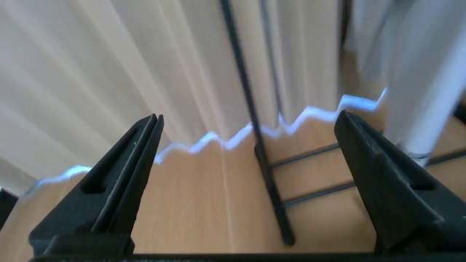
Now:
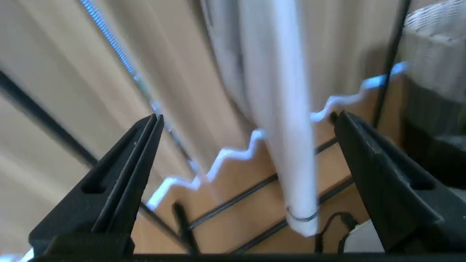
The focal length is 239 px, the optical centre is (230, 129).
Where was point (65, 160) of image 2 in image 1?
[180, 84]
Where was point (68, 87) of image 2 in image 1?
[207, 14]
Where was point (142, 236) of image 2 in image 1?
[222, 168]
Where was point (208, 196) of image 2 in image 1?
[288, 147]
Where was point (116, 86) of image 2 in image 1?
[244, 19]
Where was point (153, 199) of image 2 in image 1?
[236, 140]
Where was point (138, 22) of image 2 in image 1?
out of view
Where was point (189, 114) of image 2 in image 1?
[294, 62]
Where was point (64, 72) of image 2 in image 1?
out of view
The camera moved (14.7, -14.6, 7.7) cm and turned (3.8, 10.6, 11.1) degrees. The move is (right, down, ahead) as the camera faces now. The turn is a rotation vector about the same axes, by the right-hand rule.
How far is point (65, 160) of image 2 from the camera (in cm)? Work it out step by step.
In image 1: (180, 84)
Lens distortion: small
Without the rotation = (180, 84) rotated by (-3.8, -10.6, -11.1) degrees = (126, 113)
Shift in x = 126 − 65 = 61 px
Pixels from centre = 126 − 230 = -104 px
Depth = (focal length × move right − pixels from centre × move ahead) ÷ shift = (239 × 14.7 − (-104) × 7.7) ÷ 61 = (3513.3 − (-800.8)) ÷ 61 = 4314.1 ÷ 61 = 70.7 cm
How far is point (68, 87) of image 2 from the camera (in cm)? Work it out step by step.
In image 1: (207, 14)
Lens distortion: small
Without the rotation = (207, 14) rotated by (-3.8, -10.6, -11.1) degrees = (142, 39)
Shift in x = 142 − 68 = 74 px
Pixels from centre = 142 − 230 = -88 px
Depth = (focal length × move right − pixels from centre × move ahead) ÷ shift = (239 × 14.7 − (-88) × 7.7) ÷ 74 = (3513.3 − (-677.6)) ÷ 74 = 4190.9 ÷ 74 = 56.6 cm
